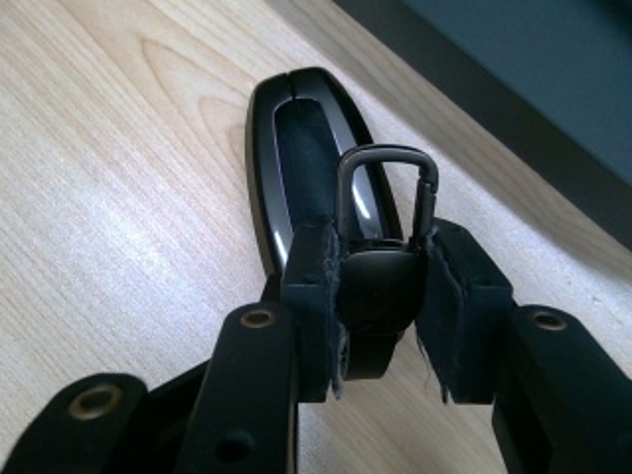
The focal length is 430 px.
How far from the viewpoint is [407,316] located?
9.3cm

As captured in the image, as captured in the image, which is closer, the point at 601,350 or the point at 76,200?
the point at 601,350

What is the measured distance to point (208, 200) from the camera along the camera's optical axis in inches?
5.65

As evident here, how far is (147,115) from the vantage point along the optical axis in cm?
14.9

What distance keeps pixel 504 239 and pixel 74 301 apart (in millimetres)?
140

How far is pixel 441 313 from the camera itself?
83 millimetres

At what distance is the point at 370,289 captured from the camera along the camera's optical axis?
0.092 metres

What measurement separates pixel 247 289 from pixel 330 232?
5.4cm

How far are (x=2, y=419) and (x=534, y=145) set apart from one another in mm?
185

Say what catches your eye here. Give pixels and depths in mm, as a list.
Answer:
- small carabiner (386, 194): 104 mm

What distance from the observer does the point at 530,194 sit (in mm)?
132

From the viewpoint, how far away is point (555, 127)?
0.106 m

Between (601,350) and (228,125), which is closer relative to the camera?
(601,350)

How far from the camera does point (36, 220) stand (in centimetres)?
14.9

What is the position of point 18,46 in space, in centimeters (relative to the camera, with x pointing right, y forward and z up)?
(-10.4, 15.7, 6.7)

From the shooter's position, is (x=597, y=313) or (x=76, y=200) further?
(x=76, y=200)

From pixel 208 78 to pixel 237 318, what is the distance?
104 mm

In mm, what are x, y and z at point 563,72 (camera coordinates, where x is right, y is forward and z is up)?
(80, 133, 53)
